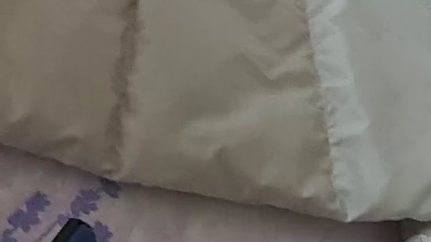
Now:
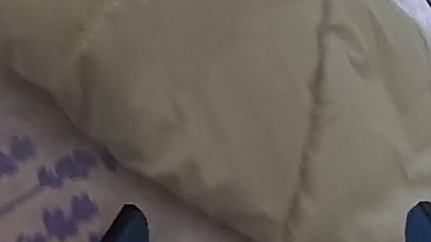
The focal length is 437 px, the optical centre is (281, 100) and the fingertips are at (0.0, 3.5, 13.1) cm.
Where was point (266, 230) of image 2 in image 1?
[85, 154]
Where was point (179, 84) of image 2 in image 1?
out of view
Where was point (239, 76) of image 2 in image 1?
[31, 23]
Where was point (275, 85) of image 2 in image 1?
[73, 22]
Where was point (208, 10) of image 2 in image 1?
out of view
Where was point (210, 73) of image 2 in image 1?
[0, 27]
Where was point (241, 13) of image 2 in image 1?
out of view
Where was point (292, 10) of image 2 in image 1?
out of view
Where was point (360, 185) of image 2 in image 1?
[195, 94]
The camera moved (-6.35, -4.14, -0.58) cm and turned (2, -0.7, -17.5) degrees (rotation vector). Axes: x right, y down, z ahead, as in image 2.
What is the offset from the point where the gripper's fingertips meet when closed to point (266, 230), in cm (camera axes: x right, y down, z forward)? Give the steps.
Same point in image 1: (85, 154)
Lens distortion: too large to triangulate
Depth by eye ≈ 14.6 cm
Right of the camera ≈ -0.5 cm
Down from the camera ≈ 4.5 cm
From the fingertips = (right, down, depth) - fingertips = (-0.5, 4.5, 14.6) - (0.0, 3.5, 13.1) = (-0.5, 1.0, 1.5) cm
Would closing now pinch that exact spot? maybe
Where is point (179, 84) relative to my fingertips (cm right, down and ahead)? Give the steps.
Same point in image 1: out of view, so can't triangulate
Depth by eye ≈ 12.7 cm
Right of the camera = (x - centre x) × depth / focal length = (179 - 281) × 12.7 / 437 = -3.0 cm
Down from the camera = (y - centre y) × depth / focal length = (84 - 100) × 12.7 / 437 = -0.5 cm
From the fingertips = (right, down, depth) - fingertips = (-3.0, -0.5, 12.7) - (0.0, 3.5, 13.1) = (-3.0, -4.0, -0.4) cm
Would closing now pinch that exact spot? no
